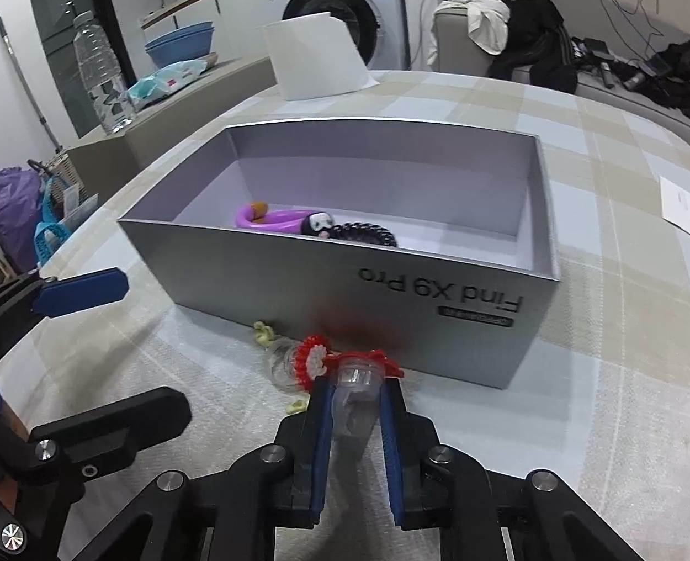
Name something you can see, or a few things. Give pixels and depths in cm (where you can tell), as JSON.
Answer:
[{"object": "white sheet", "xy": [684, 209]}, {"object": "red frilled ornament", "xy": [313, 361], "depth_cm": 12.7}]

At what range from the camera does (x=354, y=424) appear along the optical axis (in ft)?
0.390

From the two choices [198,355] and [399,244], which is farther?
[399,244]

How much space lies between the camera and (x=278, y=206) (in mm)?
226

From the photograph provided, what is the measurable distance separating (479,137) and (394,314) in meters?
0.099

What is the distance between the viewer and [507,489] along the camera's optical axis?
0.060m

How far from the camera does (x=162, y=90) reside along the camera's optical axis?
447 mm

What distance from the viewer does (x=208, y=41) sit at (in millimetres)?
582

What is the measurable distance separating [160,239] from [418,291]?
0.364 feet

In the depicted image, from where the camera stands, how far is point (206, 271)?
0.138 metres

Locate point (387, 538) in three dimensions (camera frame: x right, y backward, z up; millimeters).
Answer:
(13, -90, -86)

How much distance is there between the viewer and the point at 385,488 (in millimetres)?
103

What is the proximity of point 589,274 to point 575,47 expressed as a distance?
1.300 meters

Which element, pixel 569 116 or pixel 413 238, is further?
pixel 569 116

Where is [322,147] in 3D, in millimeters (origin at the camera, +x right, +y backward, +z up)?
(-13, -182, 76)

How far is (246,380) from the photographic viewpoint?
0.142 metres

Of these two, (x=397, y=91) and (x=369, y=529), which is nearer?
(x=369, y=529)

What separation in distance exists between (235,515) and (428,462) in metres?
0.045
